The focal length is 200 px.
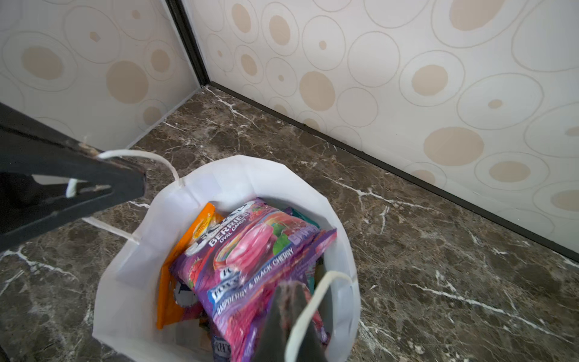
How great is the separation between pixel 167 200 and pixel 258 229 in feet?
0.341

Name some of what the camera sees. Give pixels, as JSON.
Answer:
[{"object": "white cord handles", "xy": [134, 153]}]

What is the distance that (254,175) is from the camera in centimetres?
24.0

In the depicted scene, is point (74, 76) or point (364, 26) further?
point (74, 76)

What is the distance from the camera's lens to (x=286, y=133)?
0.595 m

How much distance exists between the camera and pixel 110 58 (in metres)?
0.504

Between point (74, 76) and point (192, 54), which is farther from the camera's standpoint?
point (192, 54)

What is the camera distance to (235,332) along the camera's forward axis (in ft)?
0.495

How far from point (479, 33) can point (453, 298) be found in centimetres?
43.0

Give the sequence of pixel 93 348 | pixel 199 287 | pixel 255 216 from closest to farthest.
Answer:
pixel 199 287 < pixel 255 216 < pixel 93 348

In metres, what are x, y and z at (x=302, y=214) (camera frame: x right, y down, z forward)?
(0.016, 0.039, 0.238)

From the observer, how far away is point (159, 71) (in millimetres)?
617

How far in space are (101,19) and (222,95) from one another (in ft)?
1.008

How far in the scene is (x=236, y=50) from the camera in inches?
22.97

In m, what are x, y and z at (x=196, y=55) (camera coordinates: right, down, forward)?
(-0.305, -0.382, 0.665)

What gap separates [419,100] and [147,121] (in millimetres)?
760

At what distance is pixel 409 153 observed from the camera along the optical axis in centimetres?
51.3

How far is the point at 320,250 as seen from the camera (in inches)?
7.23
